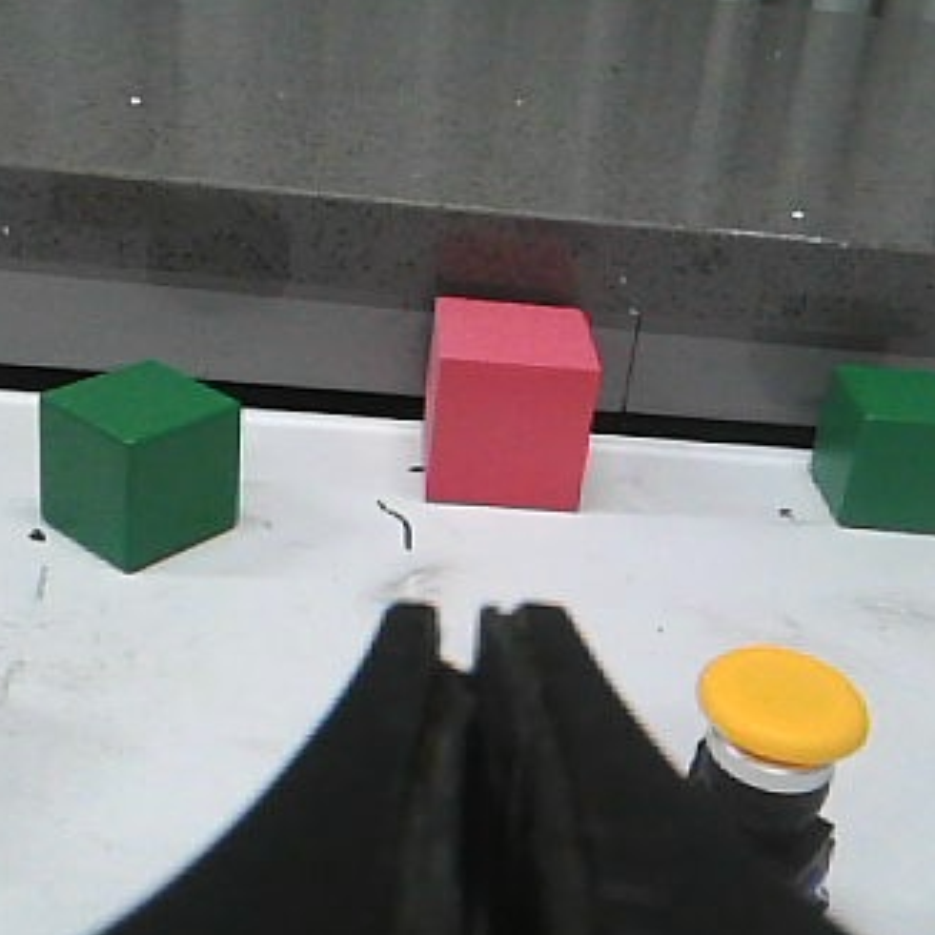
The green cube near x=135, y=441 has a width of six centimetres.
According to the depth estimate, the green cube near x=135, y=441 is forty-four centimetres from the camera.
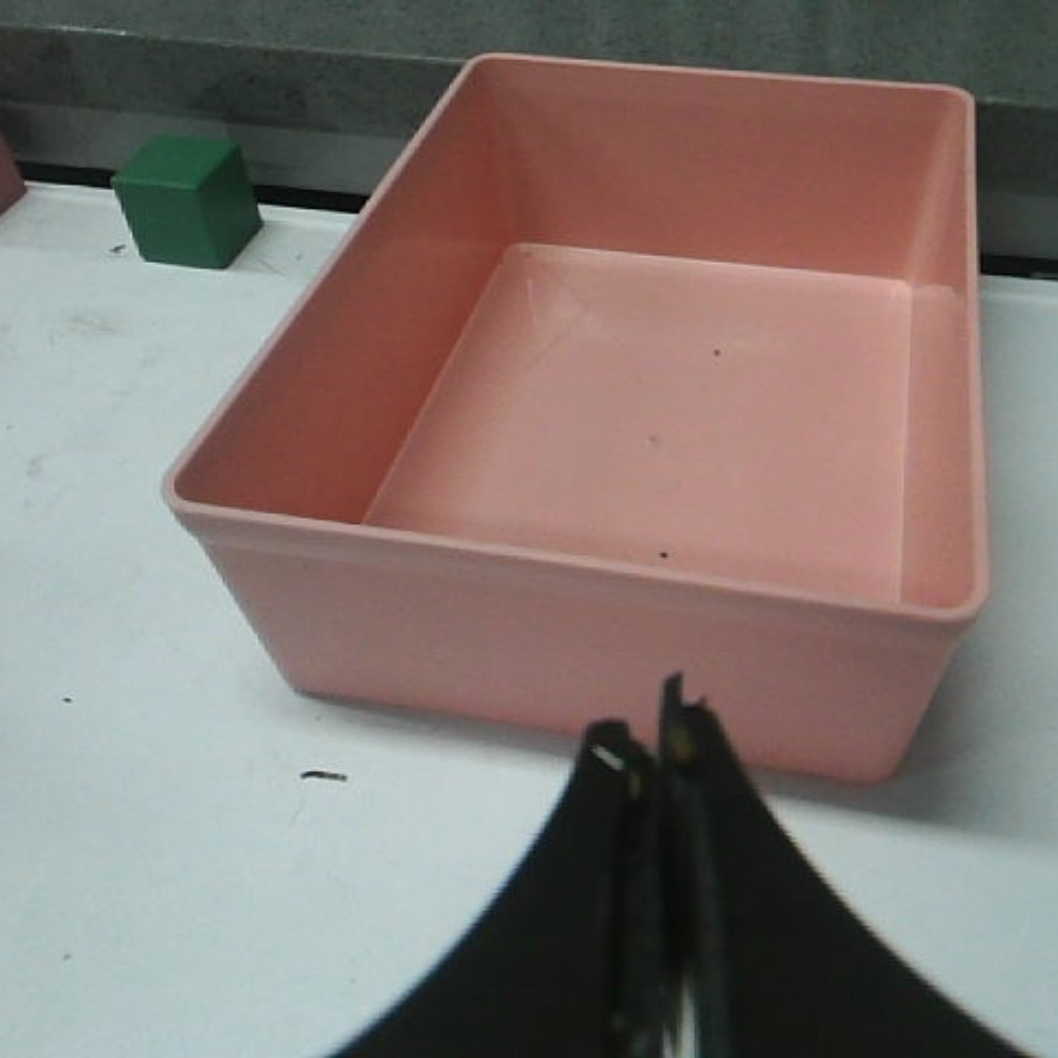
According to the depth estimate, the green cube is fifty-five centimetres from the camera.
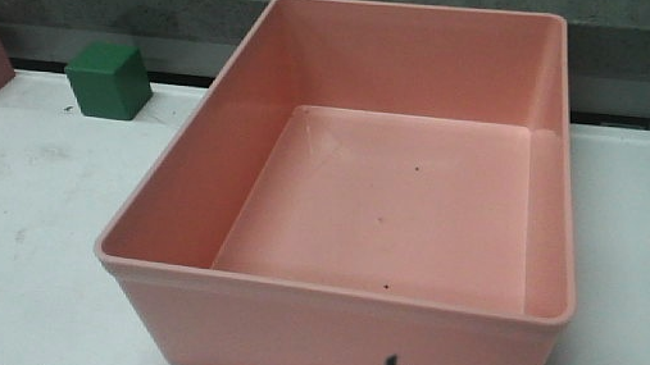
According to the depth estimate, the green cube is fifty-five centimetres from the camera.
